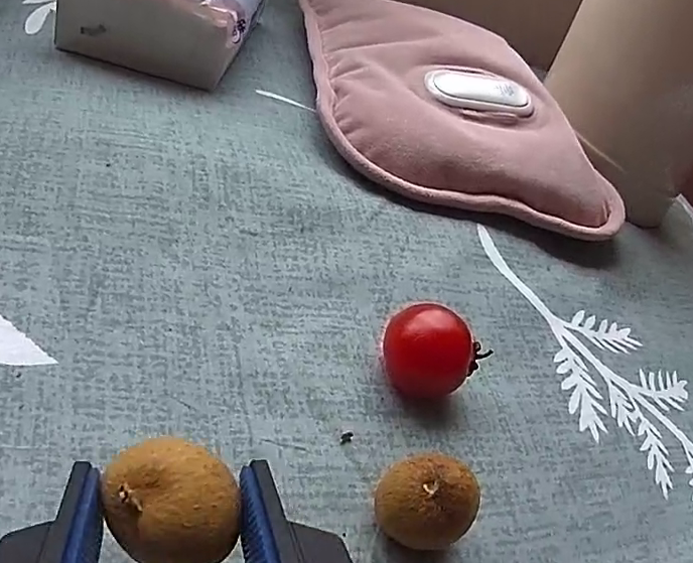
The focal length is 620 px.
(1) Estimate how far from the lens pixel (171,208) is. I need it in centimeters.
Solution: 21.3 centimeters
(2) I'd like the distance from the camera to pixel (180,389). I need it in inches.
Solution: 6.5 inches
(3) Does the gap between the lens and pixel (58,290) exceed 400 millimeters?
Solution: no
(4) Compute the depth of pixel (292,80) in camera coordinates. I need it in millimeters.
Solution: 338 millimeters
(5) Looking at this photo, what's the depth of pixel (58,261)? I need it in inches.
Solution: 7.0 inches
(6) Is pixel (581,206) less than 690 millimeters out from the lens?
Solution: yes
